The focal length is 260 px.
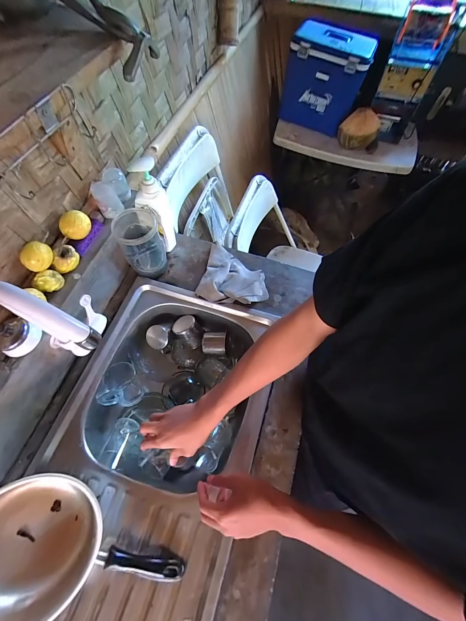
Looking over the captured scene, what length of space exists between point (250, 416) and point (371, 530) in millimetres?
294

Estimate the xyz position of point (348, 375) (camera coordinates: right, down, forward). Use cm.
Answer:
(14.2, 8.0, 32.3)

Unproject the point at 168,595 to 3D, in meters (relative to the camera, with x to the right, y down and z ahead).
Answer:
(-0.104, 0.462, 0.424)

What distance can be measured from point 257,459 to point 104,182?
68.2 cm

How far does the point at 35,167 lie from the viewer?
495 millimetres

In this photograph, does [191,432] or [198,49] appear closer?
[191,432]

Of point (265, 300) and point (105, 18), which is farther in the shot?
point (265, 300)

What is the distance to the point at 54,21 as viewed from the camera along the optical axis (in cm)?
38.6

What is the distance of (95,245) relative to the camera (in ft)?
1.94

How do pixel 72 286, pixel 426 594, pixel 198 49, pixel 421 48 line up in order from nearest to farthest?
pixel 426 594, pixel 72 286, pixel 198 49, pixel 421 48

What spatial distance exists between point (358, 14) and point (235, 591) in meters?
2.22

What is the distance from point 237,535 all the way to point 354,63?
171.4cm

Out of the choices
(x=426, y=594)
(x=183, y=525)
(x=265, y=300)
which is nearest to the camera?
(x=426, y=594)

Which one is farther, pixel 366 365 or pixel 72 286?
pixel 72 286

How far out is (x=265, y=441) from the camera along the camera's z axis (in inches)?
20.79

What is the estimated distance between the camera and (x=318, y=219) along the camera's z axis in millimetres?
1927

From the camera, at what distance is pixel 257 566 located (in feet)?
1.45

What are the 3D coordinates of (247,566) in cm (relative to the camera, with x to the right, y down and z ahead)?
(2.5, 43.4, 44.2)

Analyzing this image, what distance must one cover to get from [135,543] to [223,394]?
12.51 inches

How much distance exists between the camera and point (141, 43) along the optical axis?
0.38 meters

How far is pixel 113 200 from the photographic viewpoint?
61.1 centimetres

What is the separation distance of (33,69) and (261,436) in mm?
669

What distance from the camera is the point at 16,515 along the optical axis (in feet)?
1.39
